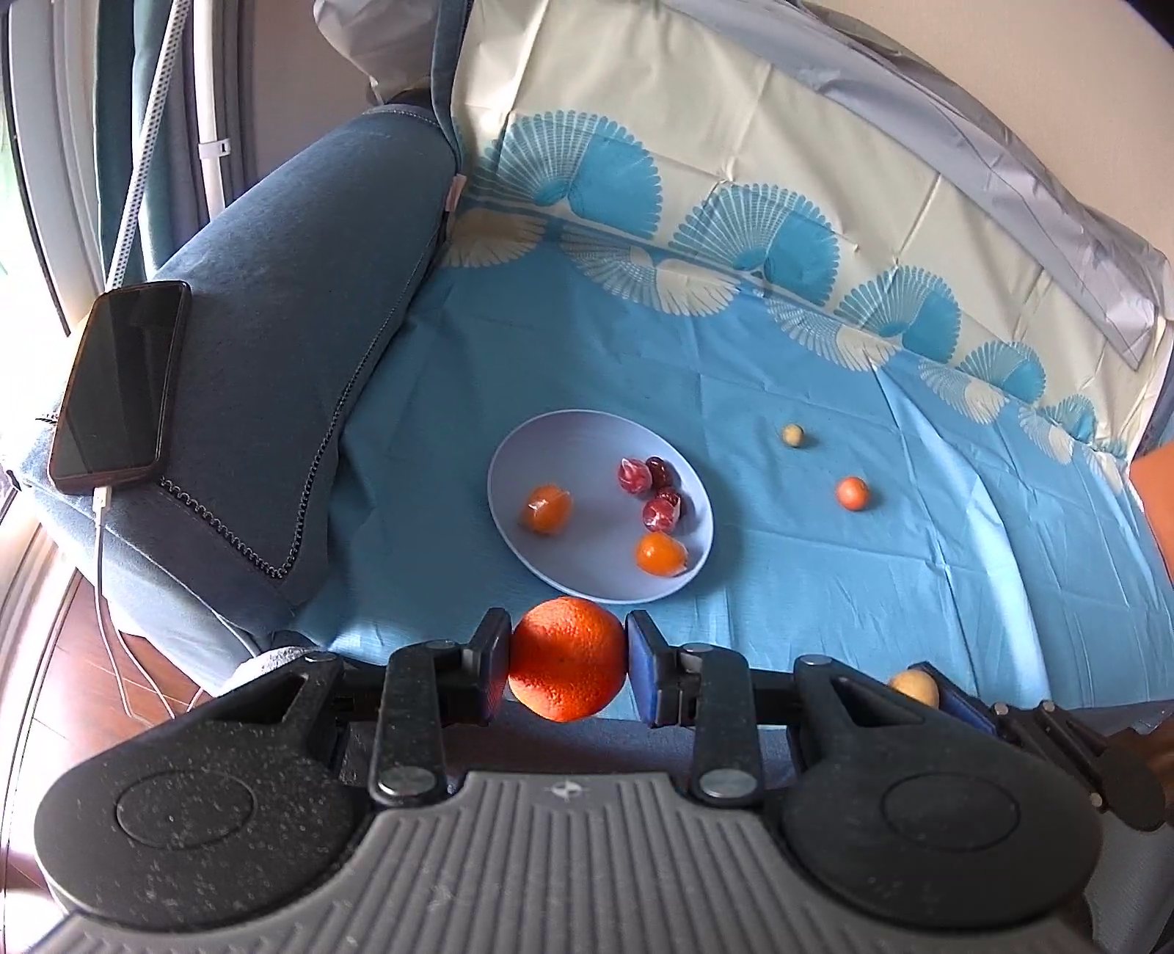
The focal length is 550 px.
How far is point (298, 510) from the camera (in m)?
0.342
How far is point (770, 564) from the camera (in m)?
0.484
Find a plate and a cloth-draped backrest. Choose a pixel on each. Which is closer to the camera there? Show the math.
Plate: pixel (587, 439), depth ≈ 50.3 cm
Cloth-draped backrest: pixel (734, 147), depth ≈ 61.8 cm
Depths: 50.3 < 61.8
Answer: plate
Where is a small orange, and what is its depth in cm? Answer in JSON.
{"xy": [852, 492], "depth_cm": 54.2}
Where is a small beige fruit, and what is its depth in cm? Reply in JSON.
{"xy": [793, 436], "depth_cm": 58.2}
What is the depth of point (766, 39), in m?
0.490
